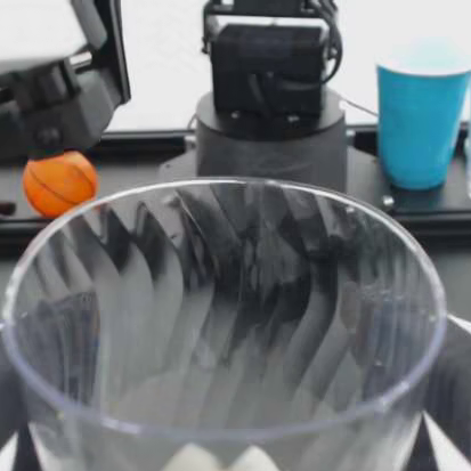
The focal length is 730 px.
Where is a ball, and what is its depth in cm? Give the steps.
Pixel: (58, 183)
Edges: (27, 197), (92, 164)
Span in pixels = √((92 - 27)² + (197 - 164)²) = 73 px
True span ≈ 6.3 cm
Depth = focal length · true span / span in pixels = 730 · 6.3 / 73 = 63.0 cm
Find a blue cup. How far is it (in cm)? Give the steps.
Pixel: (423, 88)
Edges: (397, 186), (430, 46)
Span in pixels = √((430 - 397)² + (186 - 46)²) = 144 px
True span ≈ 12.5 cm
Depth = focal length · true span / span in pixels = 730 · 12.5 / 144 = 63.4 cm
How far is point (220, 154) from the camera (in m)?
0.567
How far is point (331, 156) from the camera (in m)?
0.563
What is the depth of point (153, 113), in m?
0.807
